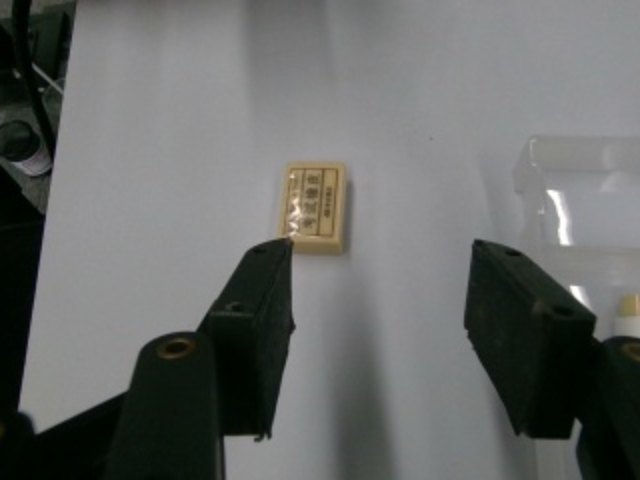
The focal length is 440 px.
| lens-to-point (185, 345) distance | 67 millimetres |
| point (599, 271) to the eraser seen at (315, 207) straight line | 104 millimetres |
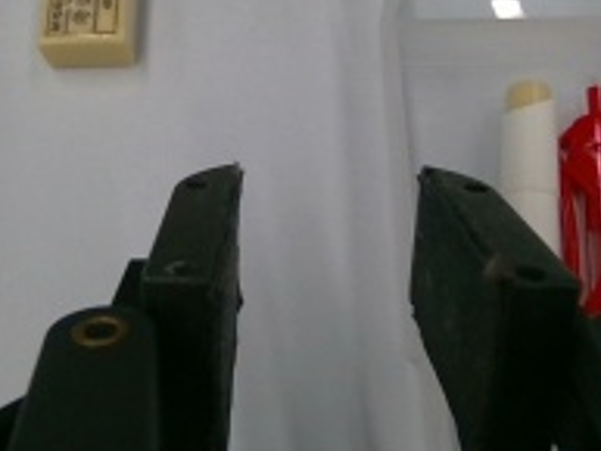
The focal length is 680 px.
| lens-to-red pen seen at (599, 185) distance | 155 millimetres |
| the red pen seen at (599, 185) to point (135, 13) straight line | 122 millimetres |
